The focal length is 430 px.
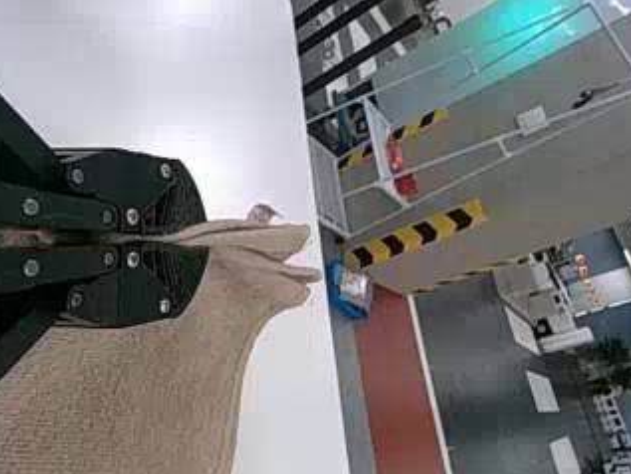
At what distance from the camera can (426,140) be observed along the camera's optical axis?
7.620ft

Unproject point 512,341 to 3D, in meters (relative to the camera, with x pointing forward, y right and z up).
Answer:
(5.708, 2.706, -1.436)

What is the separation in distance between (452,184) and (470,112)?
1.589ft

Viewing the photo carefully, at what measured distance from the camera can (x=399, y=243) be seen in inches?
88.76

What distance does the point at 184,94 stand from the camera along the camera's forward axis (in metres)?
0.466

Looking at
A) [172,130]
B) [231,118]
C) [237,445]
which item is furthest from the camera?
[231,118]

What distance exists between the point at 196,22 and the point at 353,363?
1.920 m

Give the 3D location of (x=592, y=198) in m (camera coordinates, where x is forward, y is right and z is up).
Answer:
(1.989, 1.350, 0.190)

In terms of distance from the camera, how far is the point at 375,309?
262.3 cm

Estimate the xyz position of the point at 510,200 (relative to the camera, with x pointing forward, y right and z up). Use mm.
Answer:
(1960, 919, 173)

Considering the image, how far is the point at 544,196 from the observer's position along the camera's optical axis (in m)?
1.928

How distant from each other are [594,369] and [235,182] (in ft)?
46.837

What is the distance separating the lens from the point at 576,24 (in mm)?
1990

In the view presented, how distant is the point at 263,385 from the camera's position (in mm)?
403

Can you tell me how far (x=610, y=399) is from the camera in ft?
37.162

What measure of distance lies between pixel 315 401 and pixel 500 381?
4.634 m

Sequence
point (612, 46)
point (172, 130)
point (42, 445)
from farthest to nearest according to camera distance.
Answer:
1. point (612, 46)
2. point (172, 130)
3. point (42, 445)

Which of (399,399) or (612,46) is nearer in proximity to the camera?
(612,46)

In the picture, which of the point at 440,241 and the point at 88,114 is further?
the point at 440,241

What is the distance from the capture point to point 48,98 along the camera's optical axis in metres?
0.333

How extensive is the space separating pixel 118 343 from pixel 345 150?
2.489 meters

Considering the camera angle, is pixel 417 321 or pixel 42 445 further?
pixel 417 321

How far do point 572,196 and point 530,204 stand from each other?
20.6 cm
